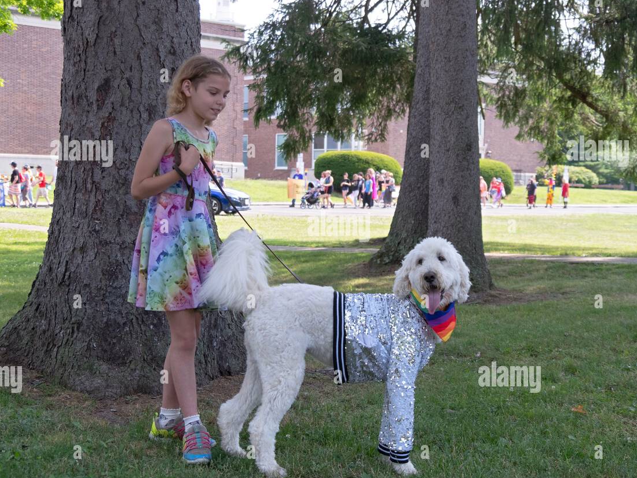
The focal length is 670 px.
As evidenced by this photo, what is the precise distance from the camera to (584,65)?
12415 millimetres

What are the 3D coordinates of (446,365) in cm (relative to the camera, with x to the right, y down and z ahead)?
(116, 114, 601)

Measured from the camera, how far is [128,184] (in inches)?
191

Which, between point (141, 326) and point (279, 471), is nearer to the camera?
point (279, 471)

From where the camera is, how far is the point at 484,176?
42393 millimetres

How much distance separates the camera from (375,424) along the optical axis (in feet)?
14.6

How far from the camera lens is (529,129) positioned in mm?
14813

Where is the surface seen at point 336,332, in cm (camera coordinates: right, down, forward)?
(10, 51, 366)

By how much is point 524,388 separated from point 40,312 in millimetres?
3787

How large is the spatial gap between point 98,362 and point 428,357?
2.39 metres

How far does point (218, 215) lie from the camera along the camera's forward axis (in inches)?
1051

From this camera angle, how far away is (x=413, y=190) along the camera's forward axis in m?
11.7

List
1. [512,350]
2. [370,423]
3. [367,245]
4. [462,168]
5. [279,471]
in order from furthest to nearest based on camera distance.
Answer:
[367,245] → [462,168] → [512,350] → [370,423] → [279,471]

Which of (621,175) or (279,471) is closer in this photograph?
(279,471)

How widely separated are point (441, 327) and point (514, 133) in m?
53.3

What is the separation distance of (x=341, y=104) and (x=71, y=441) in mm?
10721

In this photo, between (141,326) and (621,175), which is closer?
(141,326)

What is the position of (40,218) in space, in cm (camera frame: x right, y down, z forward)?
(-906, -67, 2221)

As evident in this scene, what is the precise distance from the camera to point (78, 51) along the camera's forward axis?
16.0 ft

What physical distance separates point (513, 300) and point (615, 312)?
4.70ft

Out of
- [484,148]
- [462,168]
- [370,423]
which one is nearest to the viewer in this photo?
[370,423]

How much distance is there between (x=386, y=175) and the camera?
3655 cm

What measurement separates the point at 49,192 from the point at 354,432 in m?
32.4
